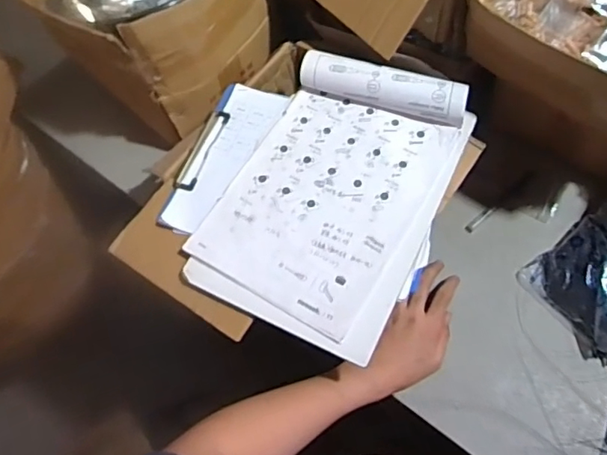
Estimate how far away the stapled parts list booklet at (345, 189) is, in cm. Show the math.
Edges: (403, 70), (278, 328)
Real size ≈ 33.1 cm
Size in the image = √((403 - 278)² + (328 - 70)²) = 287 px
Focal length ≈ 530 px
Distance = focal length × real size / size in the image = 530 × 33.1 / 287 = 61.1 cm
